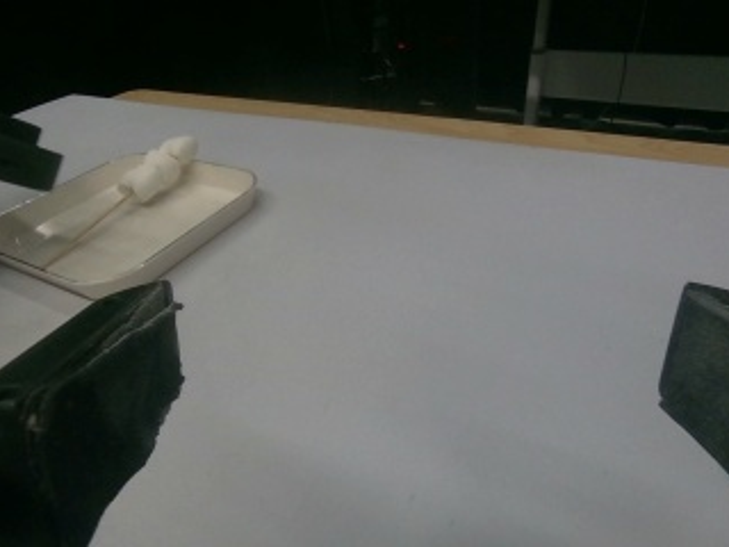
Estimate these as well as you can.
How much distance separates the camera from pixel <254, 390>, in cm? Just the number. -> 22.8
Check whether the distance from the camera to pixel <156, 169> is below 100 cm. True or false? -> True.
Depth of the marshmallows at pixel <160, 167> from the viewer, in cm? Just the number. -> 38.8
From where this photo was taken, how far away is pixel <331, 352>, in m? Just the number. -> 0.243
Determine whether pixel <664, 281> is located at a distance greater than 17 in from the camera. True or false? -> False.
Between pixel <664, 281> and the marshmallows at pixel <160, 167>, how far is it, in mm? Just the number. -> 356
